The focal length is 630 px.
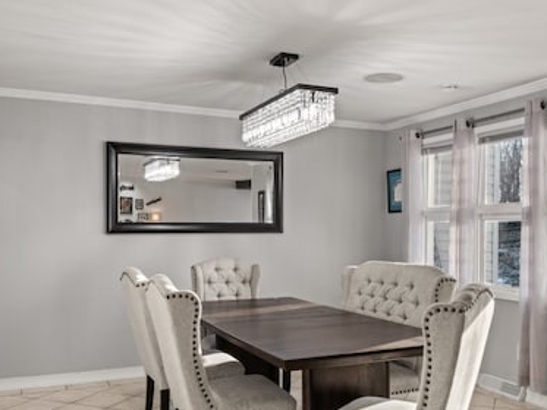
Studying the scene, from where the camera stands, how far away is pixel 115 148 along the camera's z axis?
5389mm

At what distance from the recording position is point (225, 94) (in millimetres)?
5111

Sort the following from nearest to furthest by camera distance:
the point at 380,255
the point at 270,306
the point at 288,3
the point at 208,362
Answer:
the point at 288,3 < the point at 208,362 < the point at 270,306 < the point at 380,255

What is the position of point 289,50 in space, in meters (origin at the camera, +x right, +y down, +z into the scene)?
(0.10, -0.93, 3.86)

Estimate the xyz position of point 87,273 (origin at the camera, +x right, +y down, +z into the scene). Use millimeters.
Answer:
(-1545, 572, 5293)

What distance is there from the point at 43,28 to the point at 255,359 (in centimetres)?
234

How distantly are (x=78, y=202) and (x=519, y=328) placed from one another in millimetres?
3644

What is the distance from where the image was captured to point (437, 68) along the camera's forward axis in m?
4.22

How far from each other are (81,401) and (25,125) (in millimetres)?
2222

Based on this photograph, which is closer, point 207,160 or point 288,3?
point 288,3

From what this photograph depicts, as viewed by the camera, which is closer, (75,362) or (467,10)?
(467,10)

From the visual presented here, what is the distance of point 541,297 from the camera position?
4305 millimetres

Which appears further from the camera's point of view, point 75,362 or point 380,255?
point 380,255

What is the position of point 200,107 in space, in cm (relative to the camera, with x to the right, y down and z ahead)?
(-65, -86, 567)

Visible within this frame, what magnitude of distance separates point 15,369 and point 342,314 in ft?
9.20

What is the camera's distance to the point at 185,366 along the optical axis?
2868 mm

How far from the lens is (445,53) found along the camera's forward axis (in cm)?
389

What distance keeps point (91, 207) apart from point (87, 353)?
1227 millimetres

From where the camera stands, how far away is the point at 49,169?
5211 millimetres

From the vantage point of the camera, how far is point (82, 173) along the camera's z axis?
17.5ft

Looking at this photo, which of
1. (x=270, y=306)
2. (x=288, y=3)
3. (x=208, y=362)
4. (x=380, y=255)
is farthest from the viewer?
(x=380, y=255)

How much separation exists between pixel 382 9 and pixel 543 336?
2604mm

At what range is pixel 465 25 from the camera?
11.0 feet
